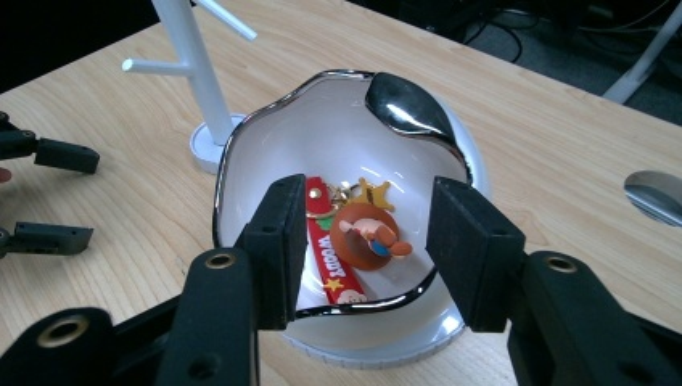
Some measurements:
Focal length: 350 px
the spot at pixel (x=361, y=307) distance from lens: 12.2 cm
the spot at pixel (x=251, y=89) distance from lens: 35.3 cm
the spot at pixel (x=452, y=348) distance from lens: 19.5 cm
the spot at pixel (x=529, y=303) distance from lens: 6.7 cm
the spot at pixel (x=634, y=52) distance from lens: 138.1 cm
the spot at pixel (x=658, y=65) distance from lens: 133.8 cm
